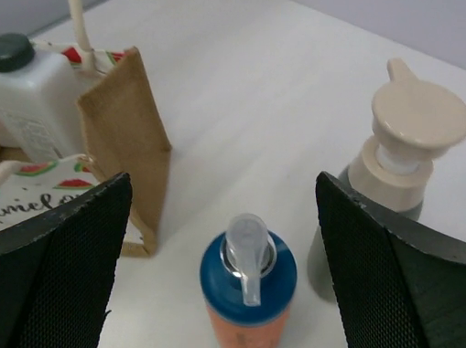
- I need to center on the canvas bag located at (124,135). Shift left or right?
(1) right
(2) left
- (2) left
- Is the white bottle located at (31,87) right of the gripper or left of it?
(1) right
(2) left
- (2) left
- how far is the hand from the dark cap located at (8,51) at the finger tips
(1) 17.0 inches
(2) 8.9 inches
- (2) 8.9 inches
- My fingers vs the blue-capped bottle located at (248,266): how far apart, left to right?
- right 0.4 inches
- Report the distance the white bottle located at (31,87) lies ahead of the fingertips along the gripper's heading.
(1) 5.1 inches
(2) 8.0 inches
(3) 3.2 inches
(4) 12.7 inches
- (1) 5.1 inches
- Compute the depth of the canvas bag located at (124,135) in camera coordinates.
(1) 12.7 inches
(2) 26.0 inches
(3) 18.2 inches
- (1) 12.7 inches
